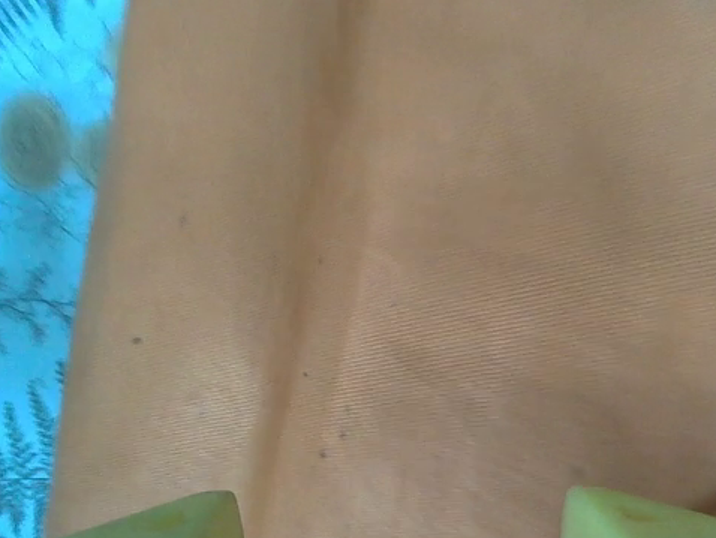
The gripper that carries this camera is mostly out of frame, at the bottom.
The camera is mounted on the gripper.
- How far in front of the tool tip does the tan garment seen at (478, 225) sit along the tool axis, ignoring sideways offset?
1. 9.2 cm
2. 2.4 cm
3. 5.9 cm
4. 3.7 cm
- 1.
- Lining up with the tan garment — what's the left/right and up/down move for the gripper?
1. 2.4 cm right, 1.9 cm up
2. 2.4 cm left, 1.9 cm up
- 1.
